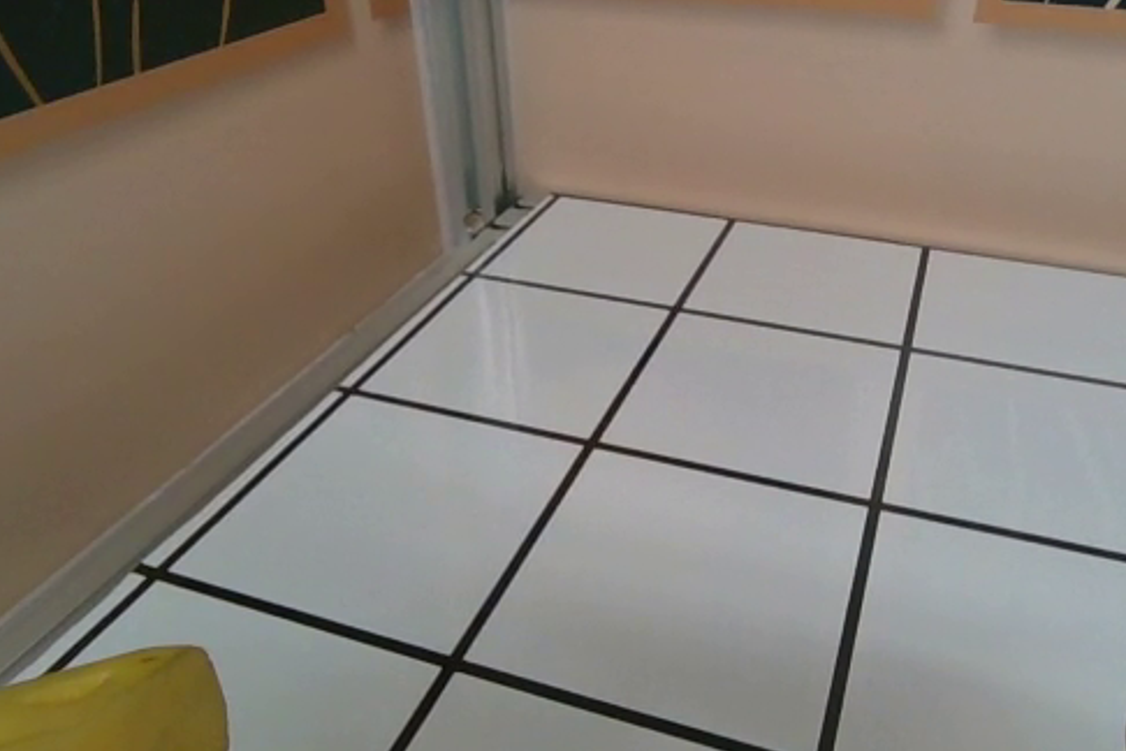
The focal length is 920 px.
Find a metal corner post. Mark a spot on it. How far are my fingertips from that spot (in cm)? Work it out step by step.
Where the fingertips would meet: pixel (676, 695), depth ≈ 9.4 cm
Metal corner post: pixel (455, 10), depth ≈ 49.3 cm
Ahead = object depth - fingertip depth = 49.3 - 9.4 = 39.9 cm
Right of the fingertips ≈ -11.3 cm
Down from the fingertips ≈ -22.4 cm
Total distance = √(ahead² + right² + down²) = √(39.9² + (-11.3)² + (-22.4)²) = 47.1 cm
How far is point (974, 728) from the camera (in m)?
0.229
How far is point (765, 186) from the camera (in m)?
0.515
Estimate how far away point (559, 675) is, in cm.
24.3
